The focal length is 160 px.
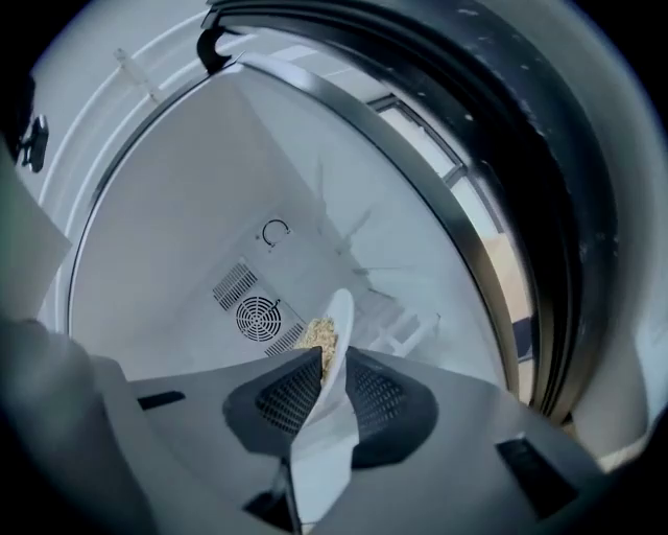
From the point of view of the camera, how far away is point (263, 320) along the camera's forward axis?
0.822 feet

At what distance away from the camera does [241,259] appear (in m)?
0.25

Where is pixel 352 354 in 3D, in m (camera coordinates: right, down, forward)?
(0.012, 0.054, 0.094)

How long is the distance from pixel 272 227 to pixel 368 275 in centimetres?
17.8

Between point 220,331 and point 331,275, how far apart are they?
23.2cm

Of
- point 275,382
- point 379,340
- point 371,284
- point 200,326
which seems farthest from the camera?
point 200,326

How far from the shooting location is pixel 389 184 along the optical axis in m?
0.06

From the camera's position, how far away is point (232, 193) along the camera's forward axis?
16.3 cm

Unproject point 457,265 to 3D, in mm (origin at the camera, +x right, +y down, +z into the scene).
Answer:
(61, -3, 66)

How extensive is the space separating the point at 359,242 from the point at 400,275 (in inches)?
1.73

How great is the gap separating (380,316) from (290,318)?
15.7 cm

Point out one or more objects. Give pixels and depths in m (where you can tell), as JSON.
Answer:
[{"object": "food", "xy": [317, 335]}, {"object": "round fan grille", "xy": [255, 313], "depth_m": 0.249}, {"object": "white plate", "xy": [339, 309]}]

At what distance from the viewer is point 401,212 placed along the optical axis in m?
0.07

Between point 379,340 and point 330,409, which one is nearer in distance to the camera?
point 379,340

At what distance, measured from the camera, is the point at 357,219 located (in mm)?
107

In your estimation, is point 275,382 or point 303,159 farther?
point 303,159

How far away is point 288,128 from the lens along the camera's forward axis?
76 millimetres

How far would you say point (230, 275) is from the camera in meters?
0.25
